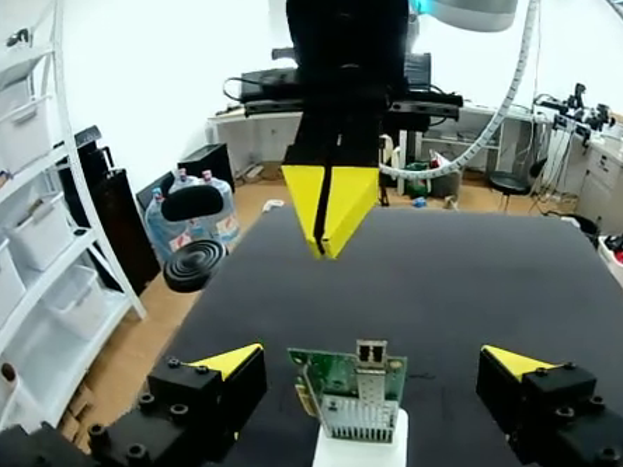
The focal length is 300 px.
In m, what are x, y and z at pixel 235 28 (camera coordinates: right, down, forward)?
(-0.948, -2.190, 2.578)

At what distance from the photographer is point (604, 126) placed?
1.150 m

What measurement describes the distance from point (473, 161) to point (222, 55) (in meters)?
2.758

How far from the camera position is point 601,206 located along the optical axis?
1.143m

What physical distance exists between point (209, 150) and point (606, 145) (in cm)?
298.9

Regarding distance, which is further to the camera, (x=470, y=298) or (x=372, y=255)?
(x=372, y=255)

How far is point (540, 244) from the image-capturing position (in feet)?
1.345

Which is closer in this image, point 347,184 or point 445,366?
point 347,184

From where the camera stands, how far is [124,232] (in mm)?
1514

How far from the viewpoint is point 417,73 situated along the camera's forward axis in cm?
217.6

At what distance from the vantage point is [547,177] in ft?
6.543

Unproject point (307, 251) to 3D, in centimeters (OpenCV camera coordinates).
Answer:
(-0.6, 3.0, 48.9)

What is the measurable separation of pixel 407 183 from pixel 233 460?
2.280 metres

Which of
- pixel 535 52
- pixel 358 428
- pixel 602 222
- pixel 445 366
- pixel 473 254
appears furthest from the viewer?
pixel 535 52

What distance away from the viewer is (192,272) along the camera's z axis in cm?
113.0

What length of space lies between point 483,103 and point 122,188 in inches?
113.51

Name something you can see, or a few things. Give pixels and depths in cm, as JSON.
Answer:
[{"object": "end card", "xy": [355, 391], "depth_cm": 15.7}]

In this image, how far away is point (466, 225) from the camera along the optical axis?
0.492 m
